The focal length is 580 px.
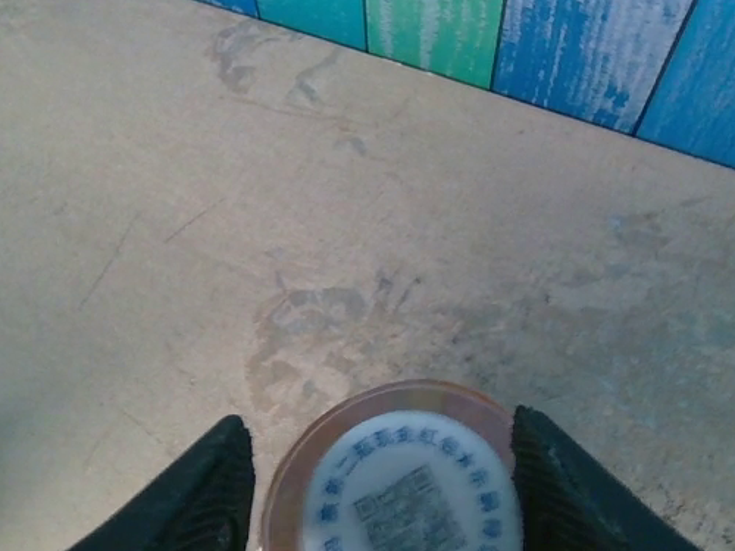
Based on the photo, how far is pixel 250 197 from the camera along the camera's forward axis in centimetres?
33.3

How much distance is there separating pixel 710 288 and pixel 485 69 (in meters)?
0.19

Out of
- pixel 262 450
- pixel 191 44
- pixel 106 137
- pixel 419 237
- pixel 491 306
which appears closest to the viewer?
pixel 262 450

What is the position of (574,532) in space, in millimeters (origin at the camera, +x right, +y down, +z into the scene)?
(24, 30, 67)

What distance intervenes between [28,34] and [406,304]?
14.20 inches

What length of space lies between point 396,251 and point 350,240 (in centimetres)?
2.6

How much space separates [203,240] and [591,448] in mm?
223

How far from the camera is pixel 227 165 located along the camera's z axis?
1.134 ft

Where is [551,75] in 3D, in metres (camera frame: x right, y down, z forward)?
(0.114, -0.123, 0.347)

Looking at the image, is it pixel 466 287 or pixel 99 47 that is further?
pixel 99 47

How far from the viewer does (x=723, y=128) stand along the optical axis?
31.7 centimetres

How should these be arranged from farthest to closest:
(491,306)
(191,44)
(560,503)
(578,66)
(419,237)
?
1. (191,44)
2. (578,66)
3. (419,237)
4. (491,306)
5. (560,503)

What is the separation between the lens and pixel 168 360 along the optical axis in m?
0.29

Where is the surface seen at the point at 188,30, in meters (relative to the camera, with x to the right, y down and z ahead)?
(-0.130, -0.178, 0.409)

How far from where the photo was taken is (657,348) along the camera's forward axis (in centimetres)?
27.2

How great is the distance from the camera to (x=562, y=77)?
0.34 m

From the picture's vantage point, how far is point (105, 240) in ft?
1.07

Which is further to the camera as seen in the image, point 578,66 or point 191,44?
point 191,44

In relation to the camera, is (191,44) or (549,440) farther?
(191,44)

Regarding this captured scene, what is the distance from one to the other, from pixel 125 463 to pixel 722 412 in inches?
10.64

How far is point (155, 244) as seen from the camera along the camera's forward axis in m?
0.32

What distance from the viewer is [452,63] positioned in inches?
14.87

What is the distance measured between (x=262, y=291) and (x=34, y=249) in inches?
5.49
